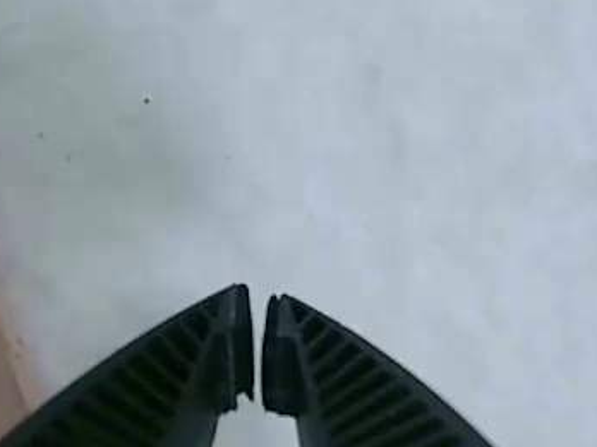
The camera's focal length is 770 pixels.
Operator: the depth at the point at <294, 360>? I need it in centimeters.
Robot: Approximately 11.5 cm.
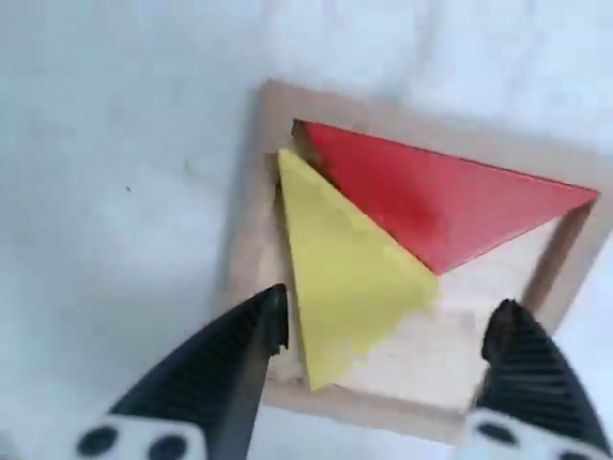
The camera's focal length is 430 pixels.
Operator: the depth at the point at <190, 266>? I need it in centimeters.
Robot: Approximately 15.5 cm.
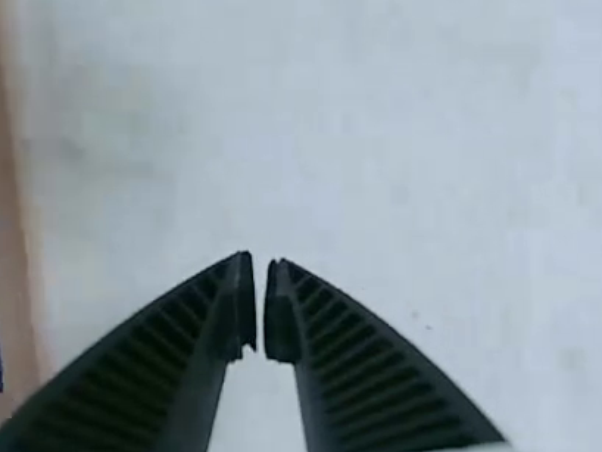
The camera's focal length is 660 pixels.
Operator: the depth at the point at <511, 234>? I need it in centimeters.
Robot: Approximately 17.4 cm.
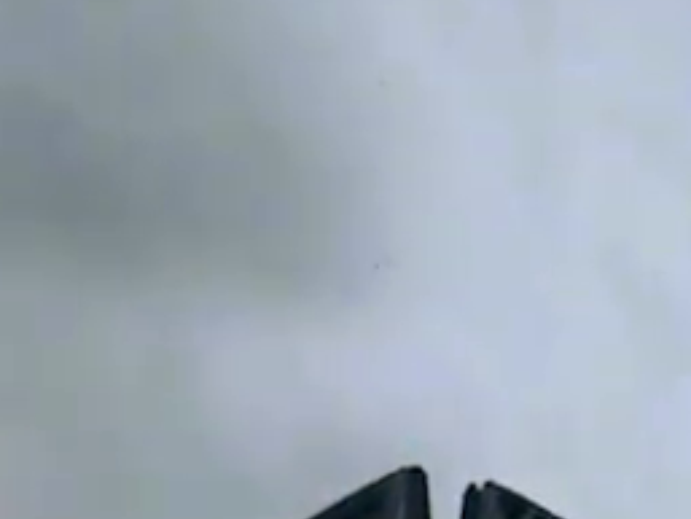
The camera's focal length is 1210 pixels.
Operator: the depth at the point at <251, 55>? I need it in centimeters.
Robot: Approximately 13.2 cm.
